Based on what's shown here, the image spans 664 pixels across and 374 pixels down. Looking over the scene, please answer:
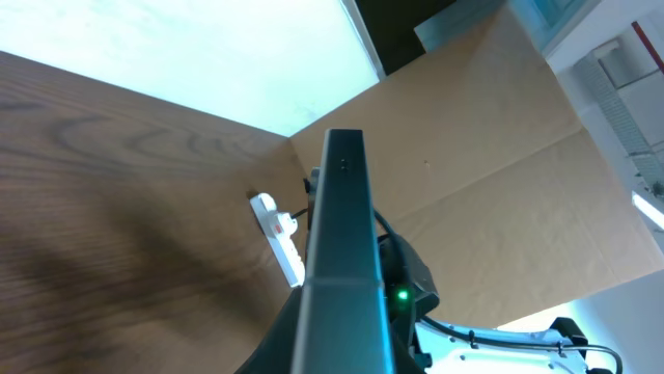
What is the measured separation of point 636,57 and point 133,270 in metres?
3.64

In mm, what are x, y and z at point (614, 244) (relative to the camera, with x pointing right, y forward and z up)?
(735, 876, -151)

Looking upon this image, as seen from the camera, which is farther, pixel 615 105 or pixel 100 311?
pixel 615 105

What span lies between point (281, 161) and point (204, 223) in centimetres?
47.2

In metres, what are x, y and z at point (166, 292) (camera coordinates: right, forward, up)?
(-0.211, 0.419, -0.131)

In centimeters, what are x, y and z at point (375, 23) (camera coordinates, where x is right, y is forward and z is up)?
(9.7, 81.4, 39.7)

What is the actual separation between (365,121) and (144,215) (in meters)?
0.75

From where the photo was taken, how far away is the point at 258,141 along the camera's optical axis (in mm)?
910

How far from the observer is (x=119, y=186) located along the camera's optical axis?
43.0 centimetres

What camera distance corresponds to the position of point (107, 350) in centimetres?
32.4

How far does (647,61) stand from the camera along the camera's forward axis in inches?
101.71

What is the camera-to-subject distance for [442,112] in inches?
38.98

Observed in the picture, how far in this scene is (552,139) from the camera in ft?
2.98

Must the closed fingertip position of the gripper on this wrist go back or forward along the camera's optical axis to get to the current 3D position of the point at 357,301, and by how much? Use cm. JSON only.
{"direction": "back", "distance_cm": 3.3}

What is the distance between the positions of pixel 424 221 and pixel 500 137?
1.053ft

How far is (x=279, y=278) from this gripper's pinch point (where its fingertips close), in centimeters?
60.9

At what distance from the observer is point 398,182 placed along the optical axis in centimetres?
104.0

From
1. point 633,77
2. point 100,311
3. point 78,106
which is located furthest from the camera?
point 633,77

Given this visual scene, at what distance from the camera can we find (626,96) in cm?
277.2

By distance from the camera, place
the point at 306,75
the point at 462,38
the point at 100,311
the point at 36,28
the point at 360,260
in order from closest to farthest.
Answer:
the point at 360,260, the point at 100,311, the point at 36,28, the point at 306,75, the point at 462,38

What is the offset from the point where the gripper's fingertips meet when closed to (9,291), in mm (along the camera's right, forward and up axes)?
(-271, 184, -53)

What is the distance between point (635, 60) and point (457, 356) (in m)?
3.45

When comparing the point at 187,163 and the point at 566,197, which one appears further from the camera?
the point at 566,197

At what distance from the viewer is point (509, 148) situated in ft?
3.08

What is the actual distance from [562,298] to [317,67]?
0.90 meters

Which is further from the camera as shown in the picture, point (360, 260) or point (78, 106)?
point (78, 106)

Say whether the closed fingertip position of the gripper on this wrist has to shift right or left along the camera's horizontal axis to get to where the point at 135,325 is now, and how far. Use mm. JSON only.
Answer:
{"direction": "left", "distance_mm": 215}
